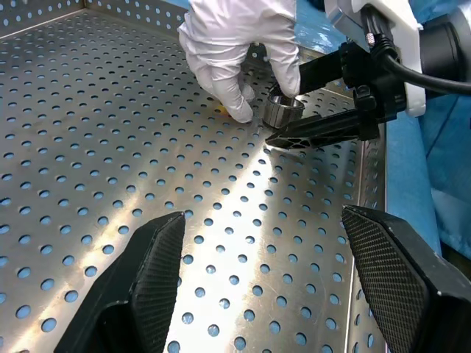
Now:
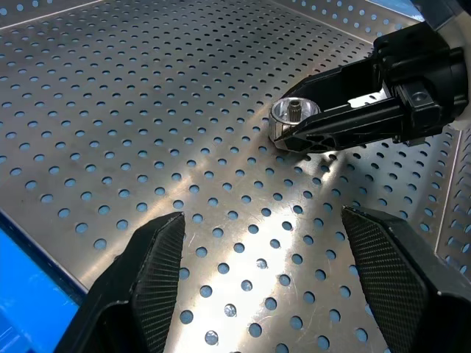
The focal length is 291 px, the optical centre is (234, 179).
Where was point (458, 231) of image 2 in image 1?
hidden
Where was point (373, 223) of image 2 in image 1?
on the gripper
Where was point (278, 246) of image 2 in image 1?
[188, 321]
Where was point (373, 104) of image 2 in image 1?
moved
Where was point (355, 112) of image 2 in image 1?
moved
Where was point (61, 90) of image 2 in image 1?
out of view
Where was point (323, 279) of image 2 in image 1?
[241, 348]
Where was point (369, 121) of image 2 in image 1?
moved
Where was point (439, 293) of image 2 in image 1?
on the gripper
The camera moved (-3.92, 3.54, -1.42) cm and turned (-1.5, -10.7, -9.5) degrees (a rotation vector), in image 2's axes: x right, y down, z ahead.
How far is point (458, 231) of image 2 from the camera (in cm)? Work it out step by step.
In image 1: hidden, so can't triangulate
Depth by eye ≈ 23.1 cm
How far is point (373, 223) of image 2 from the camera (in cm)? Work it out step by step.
In image 1: it moves with the camera, so can't triangulate
Depth by eye ≈ 8.1 cm
